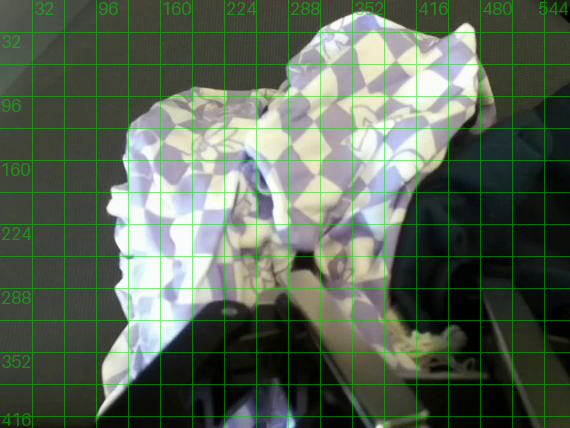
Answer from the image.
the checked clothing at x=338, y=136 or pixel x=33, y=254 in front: The checked clothing at x=338, y=136.
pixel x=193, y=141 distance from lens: 0.174 meters.
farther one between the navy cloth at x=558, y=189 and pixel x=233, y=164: The navy cloth at x=558, y=189.
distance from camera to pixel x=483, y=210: 0.153 meters.
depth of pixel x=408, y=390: 0.077 meters.
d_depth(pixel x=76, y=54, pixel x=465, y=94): 0.087 meters.
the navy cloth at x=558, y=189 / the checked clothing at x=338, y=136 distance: 0.109 meters.
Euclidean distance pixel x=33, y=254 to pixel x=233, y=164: 0.137 meters.
